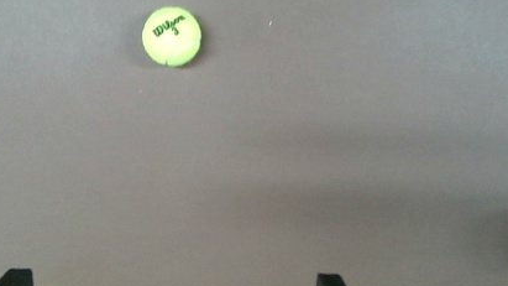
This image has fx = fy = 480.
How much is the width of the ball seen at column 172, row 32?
2.6 inches
